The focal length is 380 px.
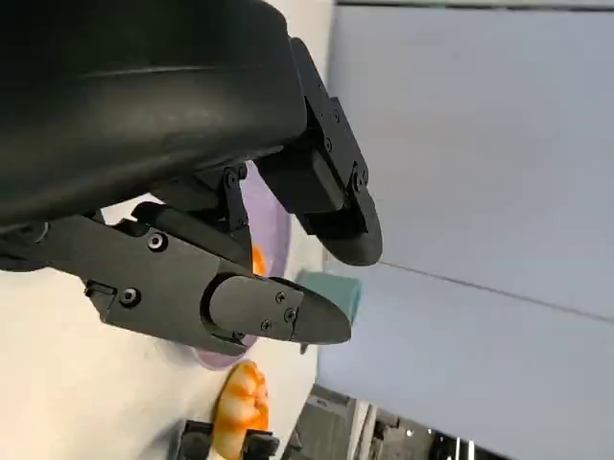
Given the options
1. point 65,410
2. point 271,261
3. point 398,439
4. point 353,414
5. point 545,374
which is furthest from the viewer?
point 398,439

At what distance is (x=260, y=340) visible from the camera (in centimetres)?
49.6

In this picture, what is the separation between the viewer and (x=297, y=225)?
55.9cm

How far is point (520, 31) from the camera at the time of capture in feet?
1.474

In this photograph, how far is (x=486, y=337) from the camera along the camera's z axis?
647 millimetres

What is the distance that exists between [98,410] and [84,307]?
7.5 cm

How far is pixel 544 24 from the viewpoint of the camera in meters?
0.438

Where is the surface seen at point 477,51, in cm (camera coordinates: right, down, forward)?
(20.9, -23.0, 47.4)

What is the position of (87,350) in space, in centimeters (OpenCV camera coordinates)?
(-13.4, 7.1, 22.3)

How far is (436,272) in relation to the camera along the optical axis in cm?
63.2

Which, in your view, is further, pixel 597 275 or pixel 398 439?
pixel 398 439

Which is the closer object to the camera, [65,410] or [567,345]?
[65,410]

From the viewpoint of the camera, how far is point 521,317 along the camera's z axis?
60.6 centimetres

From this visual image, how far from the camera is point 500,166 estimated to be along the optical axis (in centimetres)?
52.3

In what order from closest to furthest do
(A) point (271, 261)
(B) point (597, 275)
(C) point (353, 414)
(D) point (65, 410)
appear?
(D) point (65, 410) < (A) point (271, 261) < (B) point (597, 275) < (C) point (353, 414)

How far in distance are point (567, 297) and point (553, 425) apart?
0.900 ft

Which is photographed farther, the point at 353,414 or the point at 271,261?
the point at 353,414

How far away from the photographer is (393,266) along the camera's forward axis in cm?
65.7

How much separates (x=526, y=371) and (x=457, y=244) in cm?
26.5

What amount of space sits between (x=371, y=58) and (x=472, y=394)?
622mm

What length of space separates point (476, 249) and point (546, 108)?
0.727 ft

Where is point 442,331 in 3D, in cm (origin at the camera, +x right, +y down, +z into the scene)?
(23.4, 17.9, 67.5)

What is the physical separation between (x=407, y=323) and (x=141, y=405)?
51.7 cm
